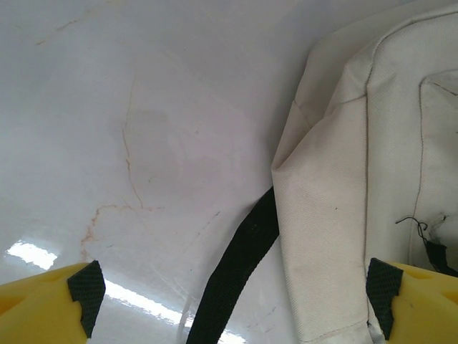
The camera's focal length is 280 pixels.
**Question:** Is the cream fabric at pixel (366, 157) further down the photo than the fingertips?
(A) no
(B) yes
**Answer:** A

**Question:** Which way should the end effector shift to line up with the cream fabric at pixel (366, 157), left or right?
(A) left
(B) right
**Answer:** B

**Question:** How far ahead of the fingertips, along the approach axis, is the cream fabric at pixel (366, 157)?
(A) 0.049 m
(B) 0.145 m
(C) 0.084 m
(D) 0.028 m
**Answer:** C

